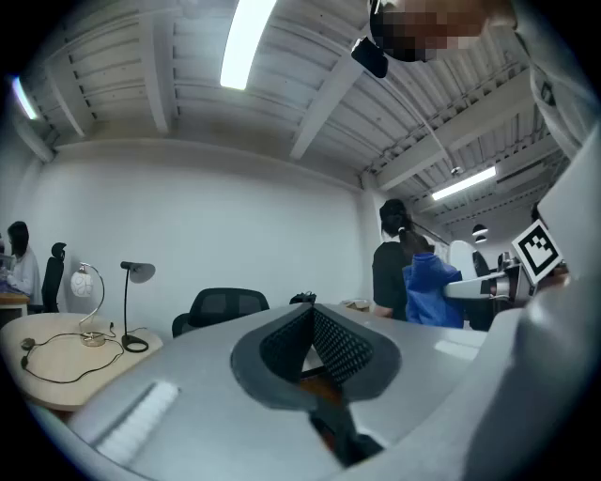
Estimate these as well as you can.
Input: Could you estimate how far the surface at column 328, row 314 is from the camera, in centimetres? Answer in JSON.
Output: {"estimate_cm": 9.1}
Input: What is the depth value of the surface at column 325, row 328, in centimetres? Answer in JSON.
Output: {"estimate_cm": 8.9}
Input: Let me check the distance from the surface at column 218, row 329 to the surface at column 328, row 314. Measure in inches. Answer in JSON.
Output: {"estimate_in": 2.8}
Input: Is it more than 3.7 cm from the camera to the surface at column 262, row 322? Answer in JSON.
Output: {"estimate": true}
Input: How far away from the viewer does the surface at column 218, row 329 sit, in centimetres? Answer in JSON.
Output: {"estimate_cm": 6.8}
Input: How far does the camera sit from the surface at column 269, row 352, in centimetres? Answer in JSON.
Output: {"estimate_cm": 6.3}
